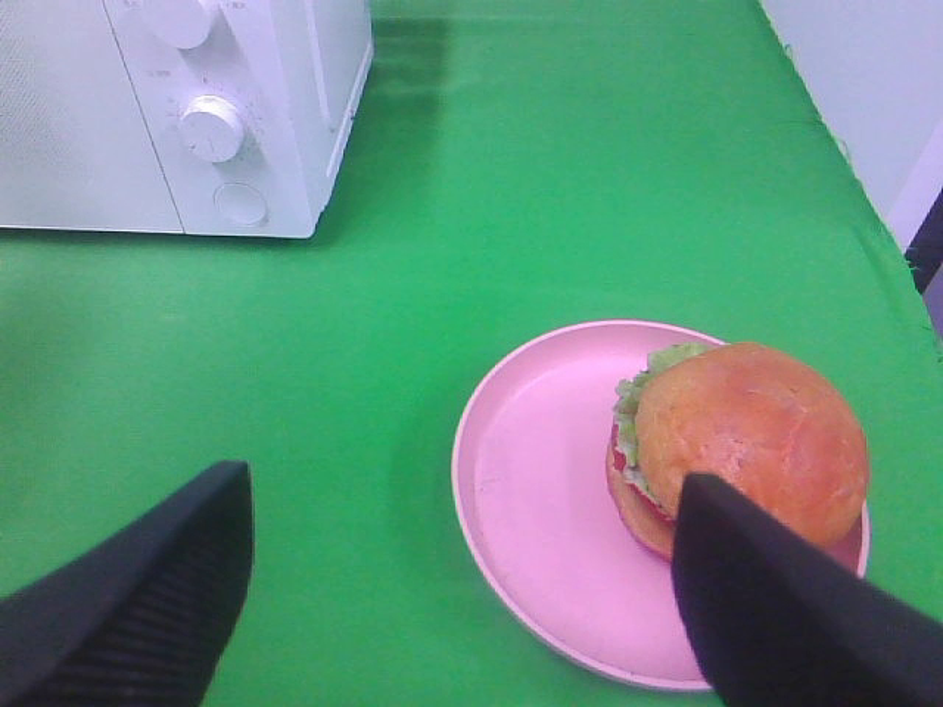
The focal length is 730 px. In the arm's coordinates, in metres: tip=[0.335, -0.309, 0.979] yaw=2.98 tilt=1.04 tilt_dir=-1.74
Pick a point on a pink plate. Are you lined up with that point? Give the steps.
Pink plate: pixel (531, 501)
Spot straight below the gripper: below the picture
Error right in the picture ≈ 0.038 m
Error up in the picture ≈ 0.119 m
Picture right, in the arm's axes = (cos(yaw), sin(yaw)) = (cos(2.98), sin(2.98)) = (-0.987, 0.161)
Picture up, in the arm's axes = (-sin(yaw), cos(yaw)) = (-0.161, -0.987)
Move = error right · picture right + error up · picture up = 0.038 · (-0.987, 0.161) + 0.119 · (-0.161, -0.987) = (-0.057, -0.111) m
Target = tip + move = (0.335, -0.309) + (-0.057, -0.111) = (0.278, -0.420) m
Distance to move = √((-0.057)² + (-0.111)²) = 0.125 m
Lined up (within 0.02 m)? 0.125 ≥ 0.02, so no
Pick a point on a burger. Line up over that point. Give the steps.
Burger: pixel (744, 442)
Spot straight below the gripper: below the picture
Error right in the picture ≈ 0.120 m
Error up in the picture ≈ 0.104 m
Picture right, in the arm's axes = (cos(yaw), sin(yaw)) = (cos(2.98), sin(2.98)) = (-0.987, 0.161)
Picture up, in the arm's axes = (-sin(yaw), cos(yaw)) = (-0.161, -0.987)
Move = error right · picture right + error up · picture up = 0.120 · (-0.987, 0.161) + 0.104 · (-0.161, -0.987) = (-0.135, -0.083) m
Target = tip + move = (0.335, -0.309) + (-0.135, -0.083) = (0.200, -0.392) m
Distance to move = √((-0.135)² + (-0.083)²) = 0.158 m
Already lined up (within 0.02 m)? 0.158 ≥ 0.02, so no
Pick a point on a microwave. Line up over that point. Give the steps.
Microwave: pixel (192, 103)
Spot straight below the gripper: below the picture
Error right in the picture ≈ -0.162 m
Error up in the picture ≈ 0.338 m
Picture right, in the arm's axes = (cos(yaw), sin(yaw)) = (cos(2.98), sin(2.98)) = (-0.987, 0.161)
Picture up, in the arm's axes = (-sin(yaw), cos(yaw)) = (-0.161, -0.987)
Move = error right · picture right + error up · picture up = -0.162 · (-0.987, 0.161) + 0.338 · (-0.161, -0.987) = (0.105, -0.360) m
Target = tip + move = (0.335, -0.309) + (0.105, -0.360) = (0.440, -0.669) m
Distance to move = √(0.105² + (-0.360)²) = 0.375 m
Already lined up (within 0.02 m)? 0.375 ≥ 0.02, so no
